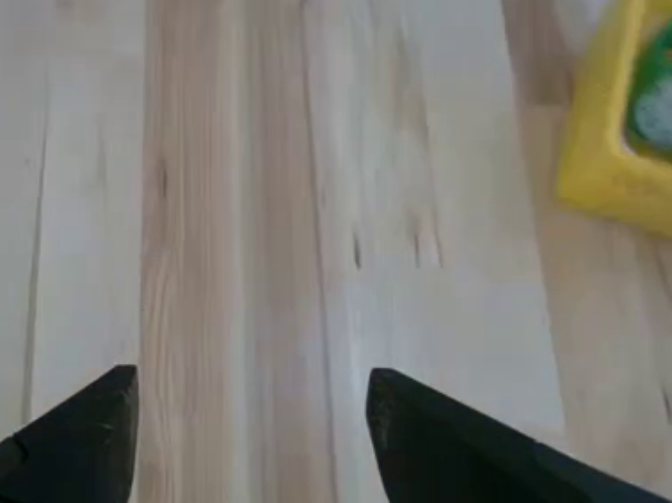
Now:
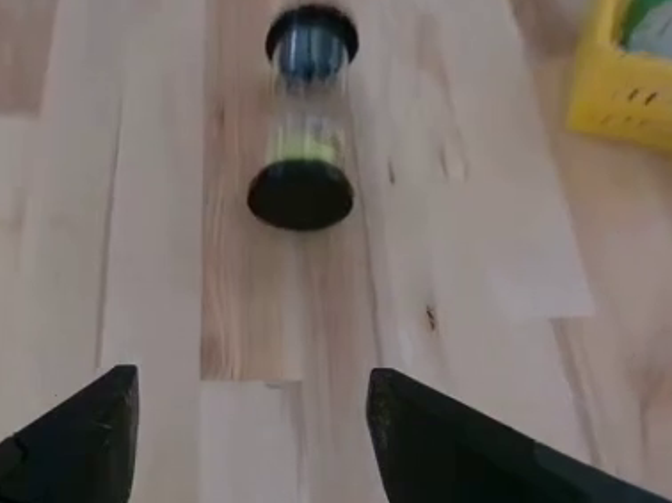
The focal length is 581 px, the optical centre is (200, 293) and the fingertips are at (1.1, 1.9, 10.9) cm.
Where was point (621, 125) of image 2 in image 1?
[613, 207]
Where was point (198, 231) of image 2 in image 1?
[135, 334]
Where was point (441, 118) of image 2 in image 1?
[417, 182]
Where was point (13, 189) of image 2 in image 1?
out of view
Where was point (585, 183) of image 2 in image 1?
[568, 268]
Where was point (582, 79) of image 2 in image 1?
[575, 155]
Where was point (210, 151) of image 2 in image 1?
[149, 229]
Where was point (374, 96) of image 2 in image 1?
[342, 153]
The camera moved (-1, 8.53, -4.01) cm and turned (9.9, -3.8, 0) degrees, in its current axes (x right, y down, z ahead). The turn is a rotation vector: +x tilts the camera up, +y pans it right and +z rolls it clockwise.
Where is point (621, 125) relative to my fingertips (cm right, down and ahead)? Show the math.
In image 1: (613, 207)
Lens distortion: small
Without the rotation = (613, 207) rotated by (-9.9, 3.8, 0) degrees = (669, 306)
Parallax in y = 306 - 125 = 181 px
Pixels from centre = 306 - 293 = 13 px
Depth = (focal length × move down - pixels from centre × move ahead) / parallax = (581 × 8.53 - 13 × (-4.01)) / 181 = (4955.93 - (-52.13)) / 181 = 5008.06 / 181 = 27.7 cm
Right of the camera ≈ 20.3 cm
Down from the camera ≈ -8.1 cm
Offset = (right, down, depth) - fingertips = (20.3, -8.1, 27.7) - (1.1, 1.9, 10.9) = (19.2, -10.0, 16.8) cm
Between the fingers? no
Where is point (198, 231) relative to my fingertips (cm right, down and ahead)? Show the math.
In image 1: (135, 334)
Lens distortion: small
Without the rotation = (135, 334) rotated by (-9.9, 3.8, 0) degrees = (173, 437)
Parallax in y = 437 - 231 = 206 px
Pixels from centre = 437 - 293 = 144 px
Depth = (focal length × move down - pixels from centre × move ahead) / parallax = (581 × 8.53 - 144 × (-4.01)) / 206 = (4955.93 - (-577.44)) / 206 = 5533.37 / 206 = 26.9 cm
Right of the camera = (x - centre x) × depth / focal length = (198 - 200) × 26.9 / 581 = -0.1 cm
Down from the camera = (y - centre y) × depth / focal length = (231 - 293) × 26.9 / 581 = -2.9 cm
Offset = (right, down, depth) - fingertips = (-0.1, -2.9, 26.9) - (1.1, 1.9, 10.9) = (-1.2, -4.8, 16.0) cm
Between the fingers? no
